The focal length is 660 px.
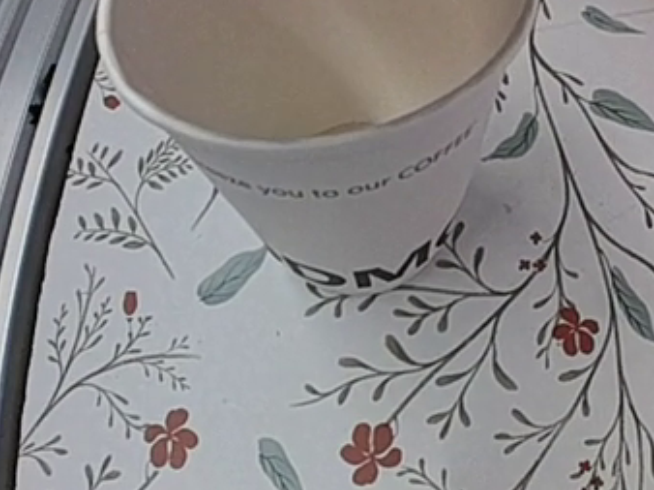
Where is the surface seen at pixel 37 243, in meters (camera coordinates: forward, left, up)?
(0.237, 0.111, 0.001)

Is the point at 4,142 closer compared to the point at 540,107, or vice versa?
the point at 540,107

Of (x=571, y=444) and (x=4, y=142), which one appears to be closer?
(x=571, y=444)

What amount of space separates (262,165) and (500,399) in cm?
11.5

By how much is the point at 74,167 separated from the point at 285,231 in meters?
0.131

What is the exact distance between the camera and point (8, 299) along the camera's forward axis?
227mm

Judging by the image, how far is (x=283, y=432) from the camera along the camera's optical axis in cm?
19.5

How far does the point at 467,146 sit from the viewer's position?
0.132m

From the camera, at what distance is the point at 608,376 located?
188mm

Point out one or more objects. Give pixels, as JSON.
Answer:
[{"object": "cup", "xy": [329, 78]}]

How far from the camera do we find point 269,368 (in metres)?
0.204

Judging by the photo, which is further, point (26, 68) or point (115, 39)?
point (26, 68)

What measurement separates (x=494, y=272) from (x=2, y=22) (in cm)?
25.7

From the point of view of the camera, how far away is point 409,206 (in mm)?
144

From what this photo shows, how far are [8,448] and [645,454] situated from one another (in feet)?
0.690

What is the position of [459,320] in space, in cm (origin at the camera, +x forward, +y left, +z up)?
(20.2, -4.1, -2.4)

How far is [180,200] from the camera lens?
232 mm

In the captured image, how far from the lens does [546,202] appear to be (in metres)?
0.214
